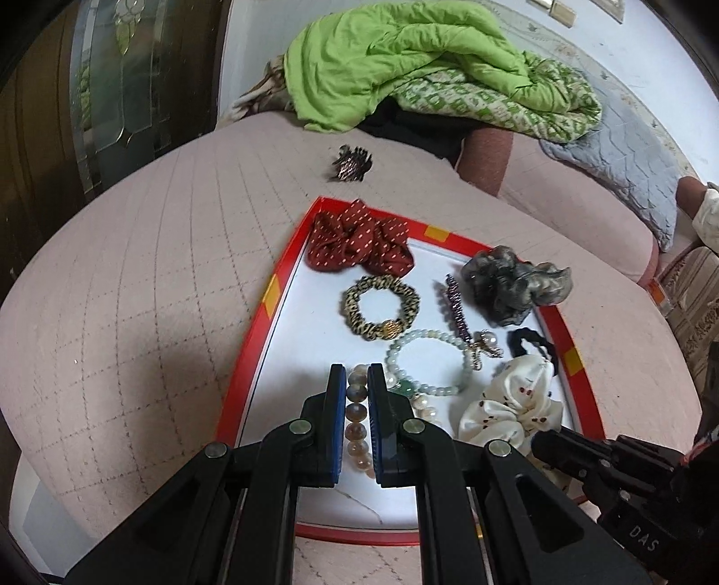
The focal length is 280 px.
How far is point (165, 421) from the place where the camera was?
0.388 ft

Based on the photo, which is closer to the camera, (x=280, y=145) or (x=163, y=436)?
(x=163, y=436)

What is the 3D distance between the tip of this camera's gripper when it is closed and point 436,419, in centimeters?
6.2

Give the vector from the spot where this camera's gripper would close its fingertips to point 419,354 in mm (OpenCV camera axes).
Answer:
(42, 1, 51)

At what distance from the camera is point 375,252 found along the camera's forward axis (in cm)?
21.7

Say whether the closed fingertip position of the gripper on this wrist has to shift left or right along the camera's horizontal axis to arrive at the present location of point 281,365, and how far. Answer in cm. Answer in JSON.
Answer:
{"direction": "left", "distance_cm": 4.4}

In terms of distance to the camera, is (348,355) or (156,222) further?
(156,222)

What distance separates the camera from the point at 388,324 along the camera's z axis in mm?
187

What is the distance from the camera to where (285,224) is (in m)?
0.27

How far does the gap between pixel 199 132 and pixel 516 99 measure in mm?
1007

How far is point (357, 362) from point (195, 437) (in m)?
0.11

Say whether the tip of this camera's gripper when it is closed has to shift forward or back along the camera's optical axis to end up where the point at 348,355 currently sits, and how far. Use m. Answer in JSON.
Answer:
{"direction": "forward", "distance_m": 0.038}

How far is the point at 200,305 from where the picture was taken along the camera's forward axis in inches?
6.97

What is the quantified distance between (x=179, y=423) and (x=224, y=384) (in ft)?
0.12

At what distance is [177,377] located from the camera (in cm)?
13.8

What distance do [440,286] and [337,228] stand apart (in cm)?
10.5

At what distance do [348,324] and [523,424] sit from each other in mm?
130

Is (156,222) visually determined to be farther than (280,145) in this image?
No

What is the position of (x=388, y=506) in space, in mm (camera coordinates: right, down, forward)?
(16, 103, 112)

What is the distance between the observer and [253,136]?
1.452ft

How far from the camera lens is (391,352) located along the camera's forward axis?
0.18m

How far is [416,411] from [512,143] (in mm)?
658

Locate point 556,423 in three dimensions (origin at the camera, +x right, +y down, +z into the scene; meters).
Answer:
(0.113, 0.069, 0.116)

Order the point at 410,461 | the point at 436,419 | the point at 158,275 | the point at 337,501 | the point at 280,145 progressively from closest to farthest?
1. the point at 410,461
2. the point at 337,501
3. the point at 436,419
4. the point at 158,275
5. the point at 280,145

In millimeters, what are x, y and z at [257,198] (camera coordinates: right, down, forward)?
(-116, -121, 293)

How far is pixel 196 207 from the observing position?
0.846 ft

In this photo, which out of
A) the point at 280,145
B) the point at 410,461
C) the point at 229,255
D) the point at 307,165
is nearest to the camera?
the point at 410,461
